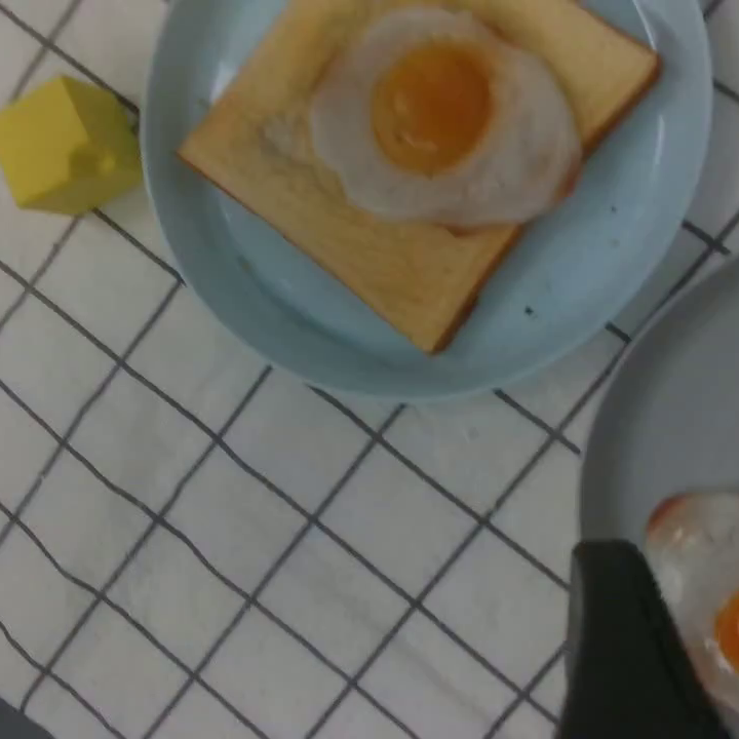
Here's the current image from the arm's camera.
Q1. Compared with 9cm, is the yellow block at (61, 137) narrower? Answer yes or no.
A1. Yes

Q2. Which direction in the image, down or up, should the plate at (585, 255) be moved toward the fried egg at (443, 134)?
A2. Up

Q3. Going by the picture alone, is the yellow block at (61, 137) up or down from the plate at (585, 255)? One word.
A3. Up

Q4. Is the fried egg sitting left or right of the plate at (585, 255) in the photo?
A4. Left

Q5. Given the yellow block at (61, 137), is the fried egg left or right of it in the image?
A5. Right

